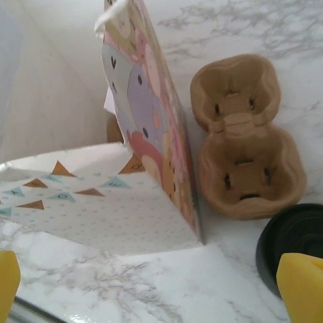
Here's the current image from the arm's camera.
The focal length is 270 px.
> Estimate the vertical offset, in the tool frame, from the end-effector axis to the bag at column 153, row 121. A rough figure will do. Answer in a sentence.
It's 29 millimeters up.
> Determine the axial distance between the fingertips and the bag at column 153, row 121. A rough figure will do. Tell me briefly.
83 millimeters or so.
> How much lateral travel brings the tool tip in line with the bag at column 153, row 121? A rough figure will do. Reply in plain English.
3 millimeters to the right to line up with the bag at column 153, row 121.
